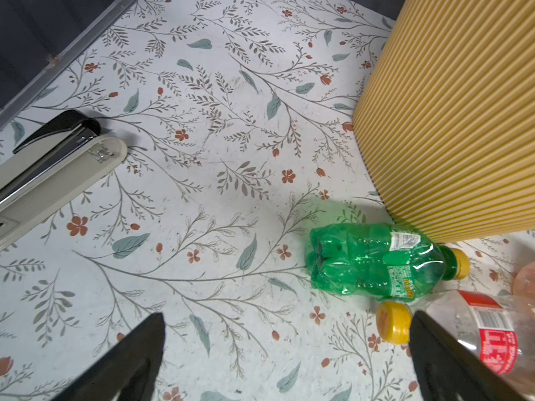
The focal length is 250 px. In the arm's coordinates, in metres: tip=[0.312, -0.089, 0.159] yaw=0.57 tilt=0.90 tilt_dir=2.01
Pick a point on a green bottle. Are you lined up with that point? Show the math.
Green bottle: at (382, 261)
Where the gripper would land, going straight down: (258, 315)
Error right in the image ≈ 0.110 m
Error up in the image ≈ 0.042 m
Image right, in the arm's axes = (cos(yaw), sin(yaw)) = (cos(0.57), sin(0.57)) = (0.842, 0.540)
Image up, in the arm's axes = (-sin(yaw), cos(yaw)) = (-0.540, 0.842)
Move = error right * image right + error up * image up = 0.110 * (0.842, 0.540) + 0.042 * (-0.540, 0.842) = (0.070, 0.095) m
New position = tip + move = (0.312, -0.089) + (0.070, 0.095) = (0.382, 0.006) m
Distance to move = sqrt(0.070^2 + 0.095^2) = 0.118 m
Lined up (within 0.02 m)? 0.118 >= 0.02, so no
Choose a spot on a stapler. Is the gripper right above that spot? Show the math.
Stapler: at (63, 158)
Where the gripper would land, going straight down: (258, 315)
Error right in the image ≈ -0.185 m
Error up in the image ≈ 0.125 m
Image right, in the arm's axes = (cos(yaw), sin(yaw)) = (cos(0.57), sin(0.57)) = (0.842, 0.540)
Image up, in the arm's axes = (-sin(yaw), cos(yaw)) = (-0.540, 0.842)
Move = error right * image right + error up * image up = -0.185 * (0.842, 0.540) + 0.125 * (-0.540, 0.842) = (-0.223, 0.005) m
New position = tip + move = (0.312, -0.089) + (-0.223, 0.005) = (0.089, -0.084) m
Distance to move = sqrt((-0.223)^2 + 0.005^2) = 0.223 m
Lined up (within 0.02 m)? 0.223 >= 0.02, so no
